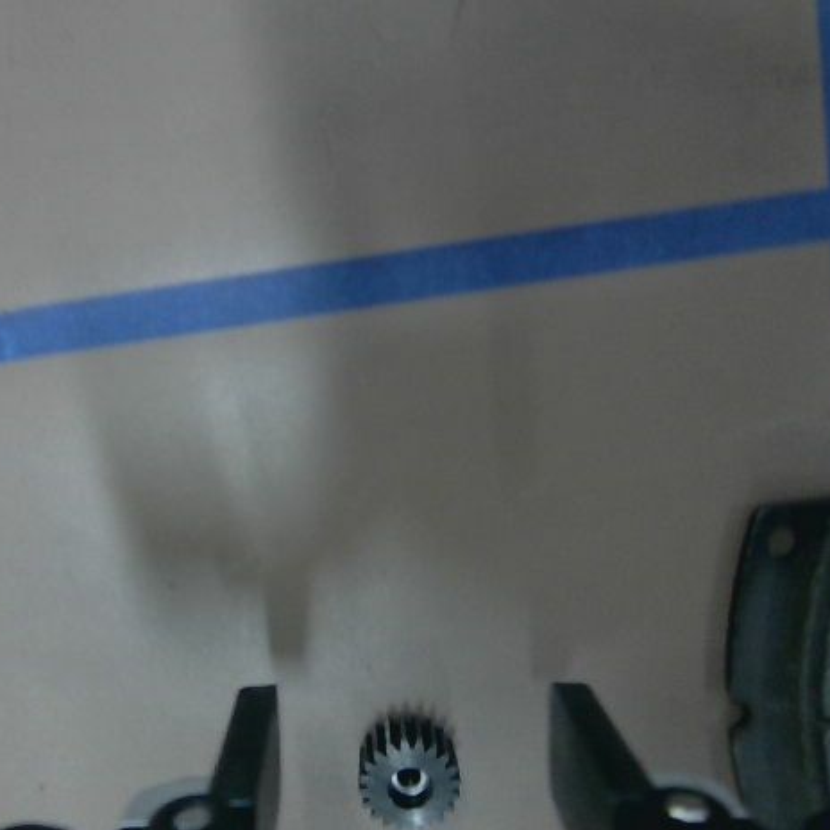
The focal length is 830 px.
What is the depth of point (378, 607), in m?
0.17
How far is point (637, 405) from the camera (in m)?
0.17
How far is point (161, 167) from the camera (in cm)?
16.2
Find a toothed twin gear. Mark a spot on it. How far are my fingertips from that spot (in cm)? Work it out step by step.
Where the fingertips would meet: at (412, 729), depth ~ 16.0 cm
Toothed twin gear: at (408, 768), depth ~ 17.6 cm
Forward = object depth - fingertip depth = 17.6 - 16.0 = 1.6 cm
Right of the fingertips ~ 0.0 cm
Down from the fingertips ~ 1.4 cm
Total distance = sqrt(forward**2 + right**2 + down**2) = sqrt(1.6**2 + 0.0**2 + 1.4**2) = 2.1 cm
